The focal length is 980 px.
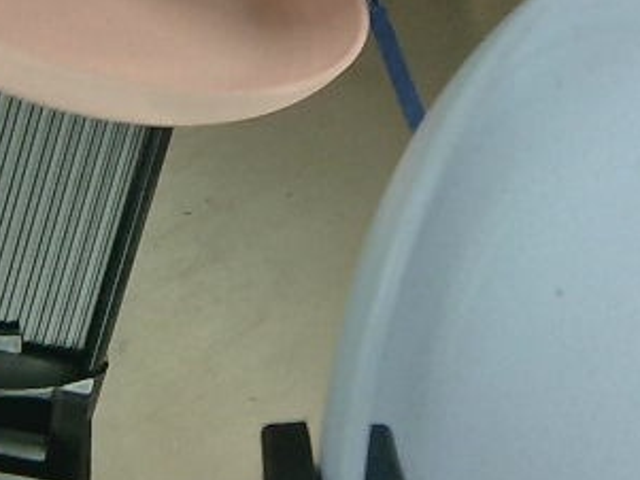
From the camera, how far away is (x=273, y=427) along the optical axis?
16.3 centimetres

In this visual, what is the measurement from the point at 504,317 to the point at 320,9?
7.52 inches

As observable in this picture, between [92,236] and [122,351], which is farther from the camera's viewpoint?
[122,351]

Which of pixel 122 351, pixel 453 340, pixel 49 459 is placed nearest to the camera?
pixel 453 340

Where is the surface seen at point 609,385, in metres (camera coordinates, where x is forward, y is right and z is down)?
(0.215, 0.060, 0.030)

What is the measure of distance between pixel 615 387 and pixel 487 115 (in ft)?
0.236

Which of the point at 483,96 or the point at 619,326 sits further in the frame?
the point at 619,326

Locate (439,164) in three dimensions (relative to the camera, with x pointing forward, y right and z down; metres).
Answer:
(0.157, 0.019, -0.012)

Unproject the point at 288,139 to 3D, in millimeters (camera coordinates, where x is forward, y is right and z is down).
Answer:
(480, -16, -49)

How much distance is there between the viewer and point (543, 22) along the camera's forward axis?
17.8cm

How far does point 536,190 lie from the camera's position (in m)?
0.198

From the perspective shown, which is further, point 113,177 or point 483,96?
point 113,177

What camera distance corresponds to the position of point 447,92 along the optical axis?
16.3cm

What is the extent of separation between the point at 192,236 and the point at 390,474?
0.347 m

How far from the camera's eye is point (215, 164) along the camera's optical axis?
1.559 feet

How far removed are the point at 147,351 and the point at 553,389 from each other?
1.053 feet

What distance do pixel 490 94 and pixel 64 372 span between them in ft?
1.038

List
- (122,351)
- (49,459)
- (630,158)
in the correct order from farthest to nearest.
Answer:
(122,351), (49,459), (630,158)

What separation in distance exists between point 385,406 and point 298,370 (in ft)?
1.124

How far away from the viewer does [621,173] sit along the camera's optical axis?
210 millimetres

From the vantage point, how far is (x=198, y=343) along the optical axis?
1.644 feet

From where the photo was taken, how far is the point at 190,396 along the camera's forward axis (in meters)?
0.509

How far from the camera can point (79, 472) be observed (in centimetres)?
42.9
